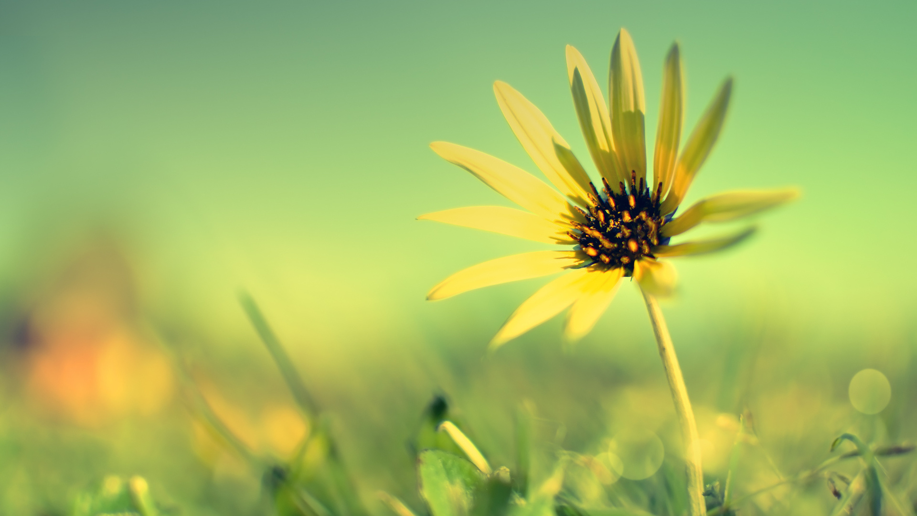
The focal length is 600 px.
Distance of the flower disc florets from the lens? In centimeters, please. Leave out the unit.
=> 7.9
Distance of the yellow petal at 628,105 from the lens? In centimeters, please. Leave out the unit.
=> 7.5
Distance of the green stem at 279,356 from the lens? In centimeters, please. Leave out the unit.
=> 8.7
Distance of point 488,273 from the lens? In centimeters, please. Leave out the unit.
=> 7.1
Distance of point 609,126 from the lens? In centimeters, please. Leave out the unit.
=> 7.9
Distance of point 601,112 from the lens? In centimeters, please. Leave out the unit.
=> 7.9
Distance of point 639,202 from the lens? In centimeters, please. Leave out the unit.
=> 8.0
